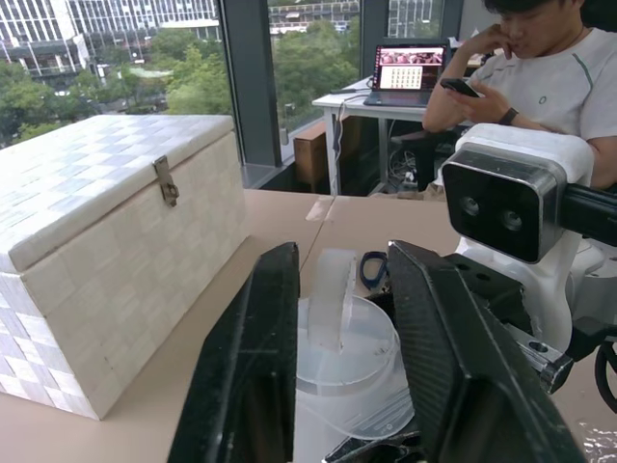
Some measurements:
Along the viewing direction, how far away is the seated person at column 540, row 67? That's 87.8 centimetres.
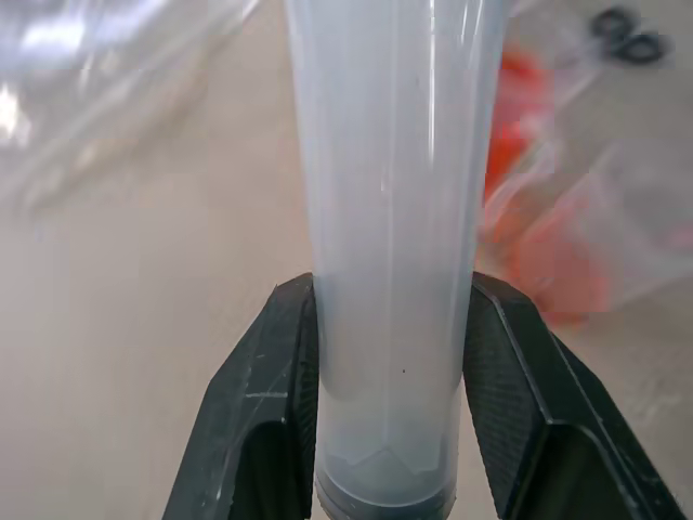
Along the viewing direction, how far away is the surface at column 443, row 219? That's 7.5 centimetres.
